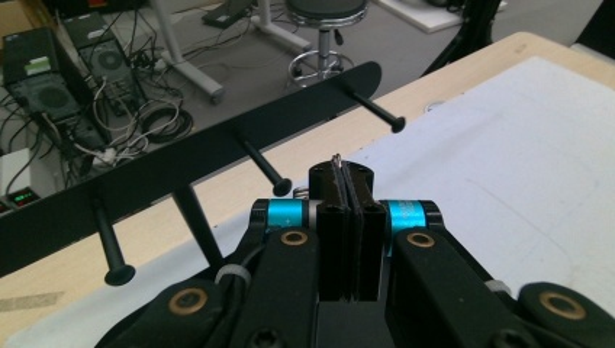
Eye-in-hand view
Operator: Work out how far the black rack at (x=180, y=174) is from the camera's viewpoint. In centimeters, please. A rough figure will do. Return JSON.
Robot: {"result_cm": 14}
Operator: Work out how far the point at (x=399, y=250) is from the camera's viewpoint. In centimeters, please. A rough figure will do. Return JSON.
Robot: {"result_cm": 7}
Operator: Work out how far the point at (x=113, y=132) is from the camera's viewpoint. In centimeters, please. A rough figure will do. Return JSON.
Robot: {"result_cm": 145}
